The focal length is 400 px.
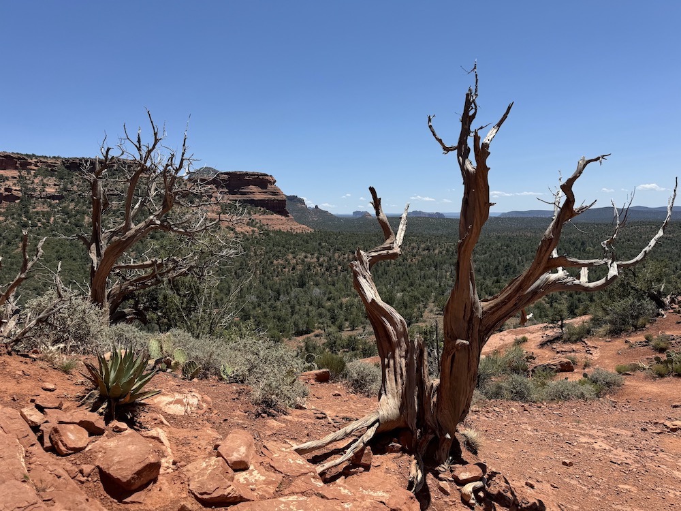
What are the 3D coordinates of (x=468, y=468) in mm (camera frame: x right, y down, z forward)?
(1433, 2376, 4434)

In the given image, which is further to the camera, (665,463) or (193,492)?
(665,463)

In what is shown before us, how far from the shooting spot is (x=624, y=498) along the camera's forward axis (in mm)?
4883

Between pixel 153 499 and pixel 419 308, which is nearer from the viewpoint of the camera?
pixel 153 499

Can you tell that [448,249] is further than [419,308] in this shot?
Yes

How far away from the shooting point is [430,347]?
52.9 ft

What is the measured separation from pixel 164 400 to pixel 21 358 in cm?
165

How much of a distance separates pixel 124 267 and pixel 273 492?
26.1 ft

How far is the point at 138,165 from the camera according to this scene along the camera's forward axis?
873 centimetres

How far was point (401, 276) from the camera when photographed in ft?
120

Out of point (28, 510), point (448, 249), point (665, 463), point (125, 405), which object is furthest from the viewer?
point (448, 249)

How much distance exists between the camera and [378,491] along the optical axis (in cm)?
362

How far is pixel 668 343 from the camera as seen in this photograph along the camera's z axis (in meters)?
12.5

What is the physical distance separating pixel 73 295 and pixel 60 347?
5.24 ft

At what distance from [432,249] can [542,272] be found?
44890 mm

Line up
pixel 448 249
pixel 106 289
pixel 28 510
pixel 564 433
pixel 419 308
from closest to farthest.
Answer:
pixel 28 510
pixel 564 433
pixel 106 289
pixel 419 308
pixel 448 249

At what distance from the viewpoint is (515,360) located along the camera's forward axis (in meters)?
13.6

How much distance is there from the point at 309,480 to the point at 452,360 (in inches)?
83.2

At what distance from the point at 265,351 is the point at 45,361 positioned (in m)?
3.04

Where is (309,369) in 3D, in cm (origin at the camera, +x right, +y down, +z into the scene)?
(-73, 270, 941)

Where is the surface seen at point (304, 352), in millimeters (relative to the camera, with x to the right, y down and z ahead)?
(-1556, 4222, 17281)

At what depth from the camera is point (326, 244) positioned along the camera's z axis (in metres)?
51.2

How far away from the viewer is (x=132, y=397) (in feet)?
12.6
